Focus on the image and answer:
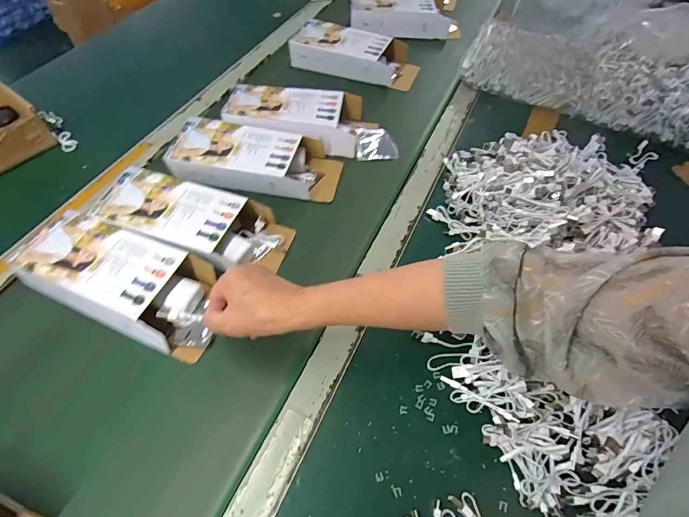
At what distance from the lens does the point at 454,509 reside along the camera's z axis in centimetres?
35.0

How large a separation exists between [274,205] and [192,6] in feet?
2.948

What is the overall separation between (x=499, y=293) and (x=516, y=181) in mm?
279

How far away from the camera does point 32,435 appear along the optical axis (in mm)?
374

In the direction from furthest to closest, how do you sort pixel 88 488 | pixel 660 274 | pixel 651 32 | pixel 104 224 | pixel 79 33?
pixel 79 33 → pixel 651 32 → pixel 104 224 → pixel 88 488 → pixel 660 274

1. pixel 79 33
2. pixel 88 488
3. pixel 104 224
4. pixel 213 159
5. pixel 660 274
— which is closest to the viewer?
pixel 660 274

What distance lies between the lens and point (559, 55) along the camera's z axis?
0.635 metres

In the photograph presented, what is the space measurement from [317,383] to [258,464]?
97 millimetres

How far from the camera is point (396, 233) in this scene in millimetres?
545

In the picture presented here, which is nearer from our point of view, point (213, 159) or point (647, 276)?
point (647, 276)

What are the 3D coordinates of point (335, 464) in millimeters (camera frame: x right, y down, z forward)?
(-9, 203, 372)

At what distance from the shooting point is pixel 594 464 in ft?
1.185

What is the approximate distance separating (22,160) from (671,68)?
3.513 ft

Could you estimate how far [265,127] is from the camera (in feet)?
1.958

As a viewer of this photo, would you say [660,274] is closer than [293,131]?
Yes

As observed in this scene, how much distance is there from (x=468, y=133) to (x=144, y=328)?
26.39 inches

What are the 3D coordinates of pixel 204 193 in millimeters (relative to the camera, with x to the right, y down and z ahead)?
(-191, -88, 518)

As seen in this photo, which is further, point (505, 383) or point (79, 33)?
point (79, 33)

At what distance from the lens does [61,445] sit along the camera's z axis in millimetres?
384

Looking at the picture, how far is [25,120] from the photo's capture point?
0.601m

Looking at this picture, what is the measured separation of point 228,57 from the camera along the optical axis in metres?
1.110

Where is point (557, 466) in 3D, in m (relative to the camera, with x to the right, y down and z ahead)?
(0.205, 0.200, 0.364)

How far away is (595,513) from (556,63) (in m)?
0.648
